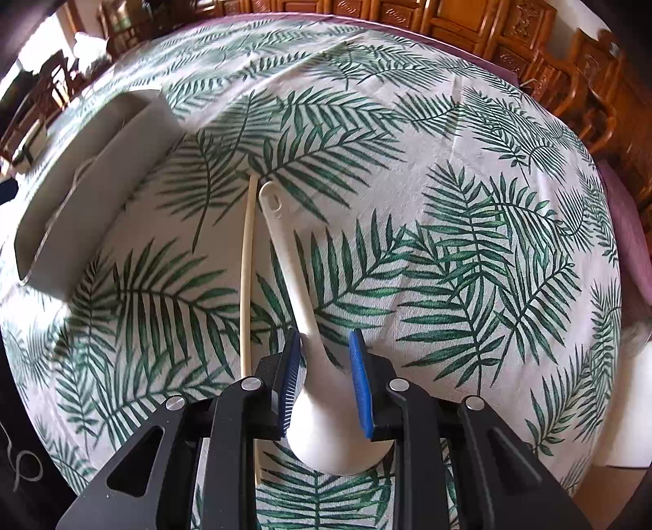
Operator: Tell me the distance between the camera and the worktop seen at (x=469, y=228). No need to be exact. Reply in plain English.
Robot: Looks like 16 cm.
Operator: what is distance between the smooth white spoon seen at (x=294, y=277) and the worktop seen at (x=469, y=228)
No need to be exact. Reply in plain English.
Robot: That's roughly 13 cm.
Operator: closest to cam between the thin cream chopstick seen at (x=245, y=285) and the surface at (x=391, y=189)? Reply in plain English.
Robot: I'd say the thin cream chopstick seen at (x=245, y=285).
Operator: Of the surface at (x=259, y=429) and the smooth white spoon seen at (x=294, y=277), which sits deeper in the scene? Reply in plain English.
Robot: I'd go with the smooth white spoon seen at (x=294, y=277).
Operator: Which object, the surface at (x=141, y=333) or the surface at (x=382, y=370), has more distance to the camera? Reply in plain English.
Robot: Probably the surface at (x=141, y=333).
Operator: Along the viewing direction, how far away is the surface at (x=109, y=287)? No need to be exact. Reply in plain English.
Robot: Roughly 14 cm.
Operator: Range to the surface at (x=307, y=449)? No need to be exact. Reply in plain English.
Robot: Around 10 cm.
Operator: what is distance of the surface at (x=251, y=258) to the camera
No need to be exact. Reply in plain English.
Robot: I'd estimate 15 cm.
